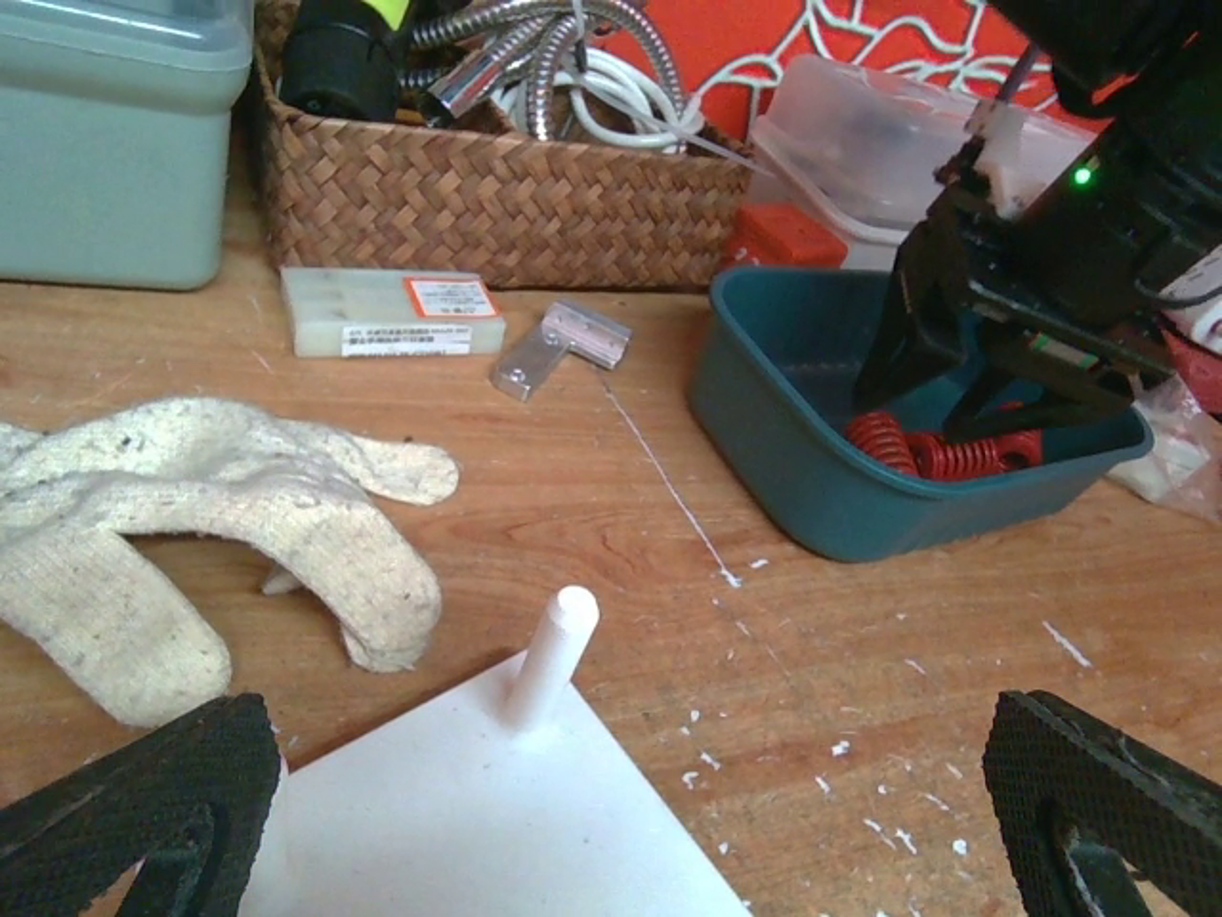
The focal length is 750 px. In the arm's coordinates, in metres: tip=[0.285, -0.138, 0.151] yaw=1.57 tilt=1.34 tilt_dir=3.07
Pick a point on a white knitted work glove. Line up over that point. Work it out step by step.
White knitted work glove: at (210, 467)
Going straight down, the gripper lands: below the picture
Gap right in the picture ≈ -0.110 m
Gap up in the picture ≈ 0.133 m
Picture right, in the arm's axes = (cos(yaw), sin(yaw)) = (cos(1.57), sin(1.57)) = (0.001, 1.000)
Picture up, in the arm's axes = (-sin(yaw), cos(yaw)) = (-1.000, 0.001)
Move = gap right · picture right + gap up · picture up = -0.110 · (0.001, 1.000) + 0.133 · (-1.000, 0.001) = (-0.133, -0.110) m
New position = tip + move = (0.285, -0.138) + (-0.133, -0.110) = (0.152, -0.248) m
Length of the move = √((-0.133)² + (-0.110)²) = 0.173 m
Lined up before the move (within 0.02 m)? 0.173 ≥ 0.02, so no
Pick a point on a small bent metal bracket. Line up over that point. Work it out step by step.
Small bent metal bracket: at (569, 329)
Going straight down, the gripper lands: below the picture
Gap right in the picture ≈ 0.001 m
Gap up in the picture ≈ 0.297 m
Picture right, in the arm's axes = (cos(yaw), sin(yaw)) = (cos(1.57), sin(1.57)) = (0.001, 1.000)
Picture up, in the arm's axes = (-sin(yaw), cos(yaw)) = (-1.000, 0.001)
Move = gap right · picture right + gap up · picture up = 0.001 · (0.001, 1.000) + 0.297 · (-1.000, 0.001) = (-0.297, 0.001) m
New position = tip + move = (0.285, -0.138) + (-0.297, 0.001) = (-0.012, -0.137) m
Length of the move = √((-0.297)² + 0.001²) = 0.297 m
Lined up before the move (within 0.02 m)? 0.297 ≥ 0.02, so no
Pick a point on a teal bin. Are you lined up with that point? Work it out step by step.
Teal bin: at (791, 335)
Going straight down, the gripper lands: below the picture
Gap right in the picture ≈ 0.126 m
Gap up in the picture ≈ 0.327 m
Picture right, in the arm's axes = (cos(yaw), sin(yaw)) = (cos(1.57), sin(1.57)) = (0.001, 1.000)
Picture up, in the arm's axes = (-sin(yaw), cos(yaw)) = (-1.000, 0.001)
Move = gap right · picture right + gap up · picture up = 0.126 · (0.001, 1.000) + 0.327 · (-1.000, 0.001) = (-0.327, 0.126) m
New position = tip + move = (0.285, -0.138) + (-0.327, 0.126) = (-0.042, -0.012) m
Length of the move = √((-0.327)² + 0.126²) = 0.350 m
Lined up (within 0.02 m)? 0.350 ≥ 0.02, so no
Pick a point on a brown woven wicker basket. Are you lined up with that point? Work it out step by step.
Brown woven wicker basket: at (510, 209)
Going straight down, the gripper lands: below the picture
Gap right in the picture ≈ -0.043 m
Gap up in the picture ≈ 0.320 m
Picture right, in the arm's axes = (cos(yaw), sin(yaw)) = (cos(1.57), sin(1.57)) = (0.001, 1.000)
Picture up, in the arm's axes = (-sin(yaw), cos(yaw)) = (-1.000, 0.001)
Move = gap right · picture right + gap up · picture up = -0.043 · (0.001, 1.000) + 0.320 · (-1.000, 0.001) = (-0.320, -0.043) m
New position = tip + move = (0.285, -0.138) + (-0.320, -0.043) = (-0.035, -0.181) m
Length of the move = √((-0.320)² + (-0.043)²) = 0.323 m
Lined up (within 0.02 m)? 0.323 ≥ 0.02, so no
